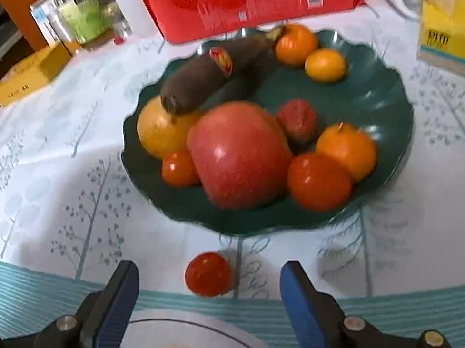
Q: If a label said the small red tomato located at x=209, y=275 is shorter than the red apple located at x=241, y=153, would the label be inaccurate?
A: No
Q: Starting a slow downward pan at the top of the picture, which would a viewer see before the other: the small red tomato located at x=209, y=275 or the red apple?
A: The red apple
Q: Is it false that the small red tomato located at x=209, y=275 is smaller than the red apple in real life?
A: No
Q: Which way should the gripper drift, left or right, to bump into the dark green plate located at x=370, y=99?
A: Right
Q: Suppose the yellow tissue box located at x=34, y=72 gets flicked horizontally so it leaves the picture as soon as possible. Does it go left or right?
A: Left
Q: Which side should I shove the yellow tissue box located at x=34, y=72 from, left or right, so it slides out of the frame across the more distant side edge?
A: Left
